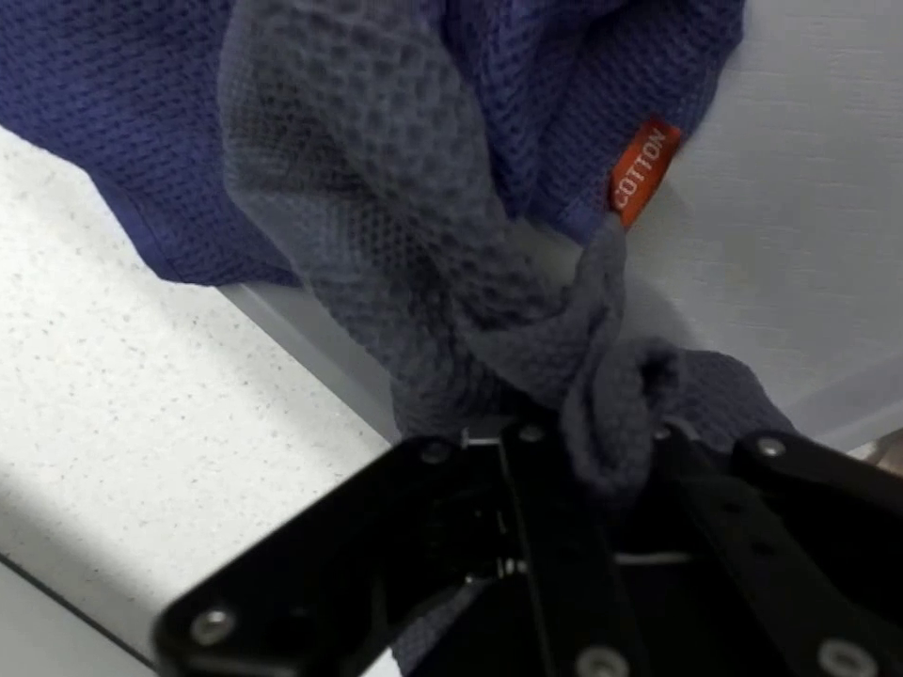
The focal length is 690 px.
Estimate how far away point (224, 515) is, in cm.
37.4
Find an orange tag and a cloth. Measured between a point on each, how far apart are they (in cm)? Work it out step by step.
Orange tag: pixel (645, 169), depth ≈ 22.5 cm
Cloth: pixel (358, 123), depth ≈ 13.0 cm
Difference in the image plane ≈ 8.5 cm
Depth difference = 22.5 - 13.0 = 9.5 cm
Straight-line distance = √(difference in the image plane² + depth difference²) = √(8.5² + 9.5²) = 12.7 cm
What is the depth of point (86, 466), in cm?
37.1
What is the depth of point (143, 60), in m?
0.202
